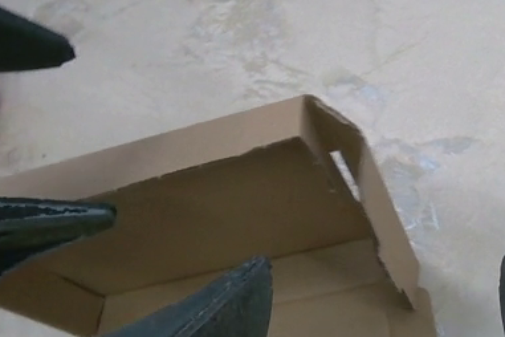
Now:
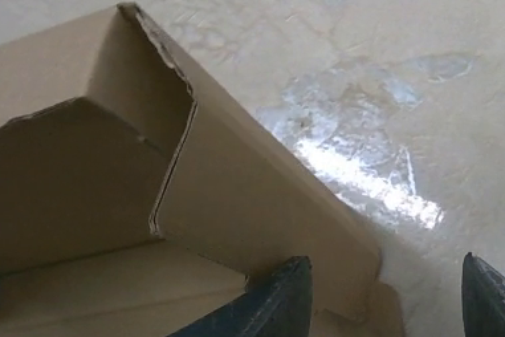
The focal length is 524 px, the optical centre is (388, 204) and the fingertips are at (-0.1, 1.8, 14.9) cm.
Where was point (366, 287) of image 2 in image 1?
[415, 288]
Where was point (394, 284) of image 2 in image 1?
[427, 288]
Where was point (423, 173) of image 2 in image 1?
[442, 215]
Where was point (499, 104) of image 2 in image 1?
[492, 170]
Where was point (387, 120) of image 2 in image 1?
[416, 180]
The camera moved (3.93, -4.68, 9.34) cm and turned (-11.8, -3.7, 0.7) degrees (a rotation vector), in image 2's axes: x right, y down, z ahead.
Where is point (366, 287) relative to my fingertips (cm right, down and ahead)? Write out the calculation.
Match in image 1: (415, 288)
Lens distortion: small
Corrected for the turn = (415, 288) rotated by (11.8, 3.7, -0.7) degrees = (449, 179)
Disparity in y = 179 - 287 = -108 px
Pixels from centre = 179 - 204 = -25 px
Depth = (focal length × move down - pixels from centre × move ahead) / disparity = (524 × (-4.68) - (-25) × 9.34) / (-108) = (-2452.32 - (-233.5)) / (-108) = -2218.82 / (-108) = 20.5 cm
Right of the camera = (x - centre x) × depth / focal length = (366 - 388) × 20.5 / 524 = -0.9 cm
Down from the camera = (y - centre y) × depth / focal length = (287 - 204) × 20.5 / 524 = 3.2 cm
Offset = (right, down, depth) - fingertips = (-0.9, 3.2, 20.5) - (-0.1, 1.8, 14.9) = (-0.8, 1.4, 5.6) cm
Would closing now pinch that exact spot? no
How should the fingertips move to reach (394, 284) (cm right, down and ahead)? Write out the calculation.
Match in image 1: (427, 288)
Lens distortion: small
Corrected for the turn = (427, 288) rotated by (11.8, 3.7, -0.7) degrees = (461, 179)
Disparity in y = 179 - 284 = -105 px
Pixels from centre = 179 - 204 = -25 px
Depth = (focal length × move down - pixels from centre × move ahead) / disparity = (524 × (-4.68) - (-25) × 9.34) / (-105) = (-2452.32 - (-233.5)) / (-105) = -2218.82 / (-105) = 21.1 cm
Right of the camera = (x - centre x) × depth / focal length = (394 - 388) × 21.1 / 524 = 0.2 cm
Down from the camera = (y - centre y) × depth / focal length = (284 - 204) × 21.1 / 524 = 3.2 cm
Offset = (right, down, depth) - fingertips = (0.2, 3.2, 21.1) - (-0.1, 1.8, 14.9) = (0.3, 1.4, 6.2) cm
Would closing now pinch that exact spot? no
